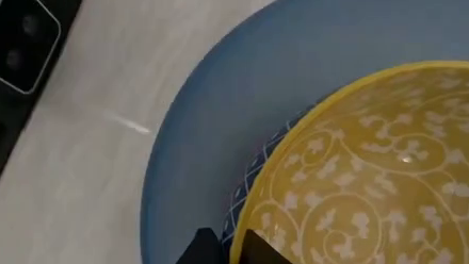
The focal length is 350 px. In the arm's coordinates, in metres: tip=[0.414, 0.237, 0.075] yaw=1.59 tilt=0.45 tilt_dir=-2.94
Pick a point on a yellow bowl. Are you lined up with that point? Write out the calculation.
Yellow bowl: pixel (389, 204)
Spot straight below the gripper: (221, 230)
Offset right in the picture: about 0.066 m
Offset up in the picture: about 0.014 m
Picture right, in the arm's axes = (cos(yaw), sin(yaw)) = (cos(1.59), sin(1.59)) = (-0.019, 1.000)
Picture up, in the arm's axes = (-sin(yaw), cos(yaw)) = (-1.000, -0.019)
Move = offset right * picture right + offset up * picture up = 0.066 * (-0.019, 1.000) + 0.014 * (-1.000, -0.019) = (-0.015, 0.066) m
Goal = tip + move = (0.414, 0.237) + (-0.015, 0.066) = (0.399, 0.303) m
Distance to move = sqrt((-0.015)^2 + 0.066^2) = 0.068 m
Lined up (within 0.02 m)? 0.068 >= 0.02, so no
